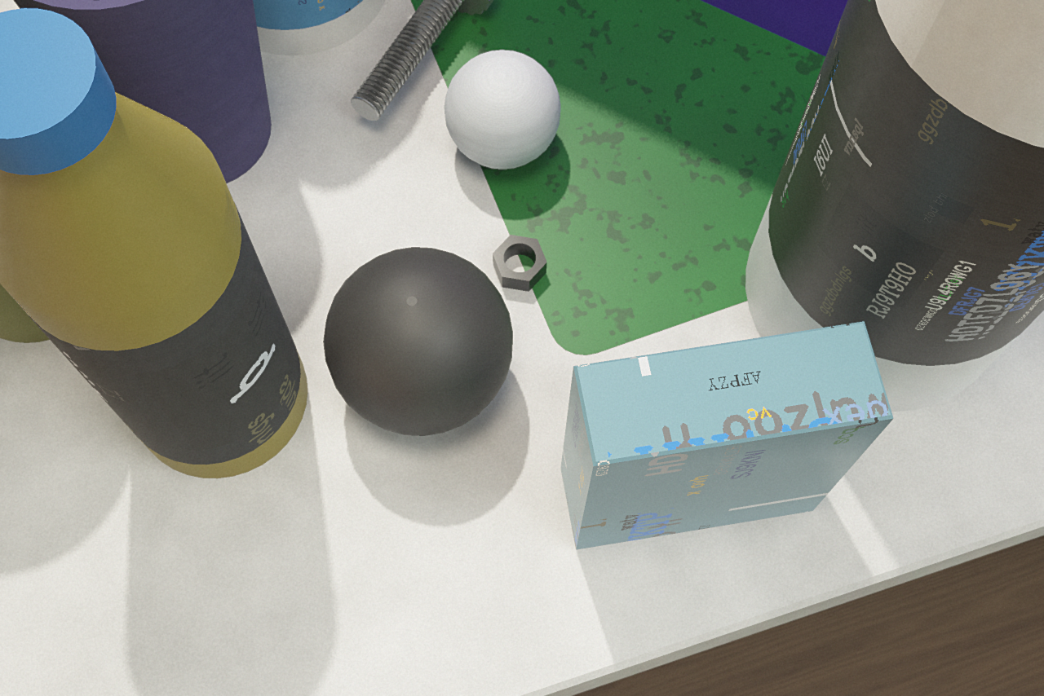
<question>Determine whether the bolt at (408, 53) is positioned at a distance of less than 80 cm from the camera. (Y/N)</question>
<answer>Y.</answer>
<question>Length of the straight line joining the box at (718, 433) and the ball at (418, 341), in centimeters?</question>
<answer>About 9.2 cm.</answer>
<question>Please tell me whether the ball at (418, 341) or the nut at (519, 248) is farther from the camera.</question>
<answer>The nut.</answer>
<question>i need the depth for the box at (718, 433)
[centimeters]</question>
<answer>About 29.5 cm.</answer>
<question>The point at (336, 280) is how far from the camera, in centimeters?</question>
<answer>About 40.8 cm.</answer>
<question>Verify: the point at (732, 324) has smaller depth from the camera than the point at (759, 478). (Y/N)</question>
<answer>N.</answer>
